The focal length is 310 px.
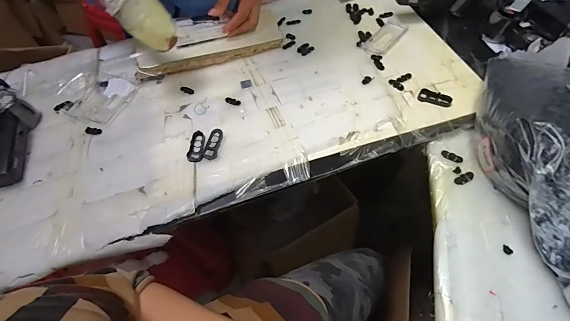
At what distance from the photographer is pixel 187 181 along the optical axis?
0.44 meters

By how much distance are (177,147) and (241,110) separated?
0.393 ft

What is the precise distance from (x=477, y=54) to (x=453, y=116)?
188mm

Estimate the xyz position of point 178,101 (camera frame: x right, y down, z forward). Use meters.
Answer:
(-0.184, -0.102, 0.536)

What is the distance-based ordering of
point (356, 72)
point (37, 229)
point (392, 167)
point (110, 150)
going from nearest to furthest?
point (37, 229), point (110, 150), point (356, 72), point (392, 167)

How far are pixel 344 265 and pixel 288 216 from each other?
1.878 ft

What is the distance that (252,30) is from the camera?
0.61 metres

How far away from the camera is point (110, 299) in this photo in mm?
289

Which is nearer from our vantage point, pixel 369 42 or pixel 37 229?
pixel 37 229

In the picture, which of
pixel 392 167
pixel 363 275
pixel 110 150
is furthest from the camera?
pixel 392 167

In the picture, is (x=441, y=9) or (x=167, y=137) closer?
(x=167, y=137)

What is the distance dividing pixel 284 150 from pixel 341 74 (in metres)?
0.19

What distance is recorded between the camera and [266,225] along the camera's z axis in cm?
117.2

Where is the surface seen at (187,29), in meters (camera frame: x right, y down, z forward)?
(-0.181, -0.244, 0.575)

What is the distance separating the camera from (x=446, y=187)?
0.43 m

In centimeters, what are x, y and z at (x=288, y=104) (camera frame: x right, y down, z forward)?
(0.6, -9.4, 51.7)

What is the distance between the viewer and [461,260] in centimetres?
37.4

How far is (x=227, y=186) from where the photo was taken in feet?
1.44

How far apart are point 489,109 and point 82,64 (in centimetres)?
72.8

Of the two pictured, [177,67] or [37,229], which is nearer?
[37,229]

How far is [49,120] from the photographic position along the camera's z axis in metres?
0.55

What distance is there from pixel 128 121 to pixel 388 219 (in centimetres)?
93.0

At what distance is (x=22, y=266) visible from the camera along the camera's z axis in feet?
1.29
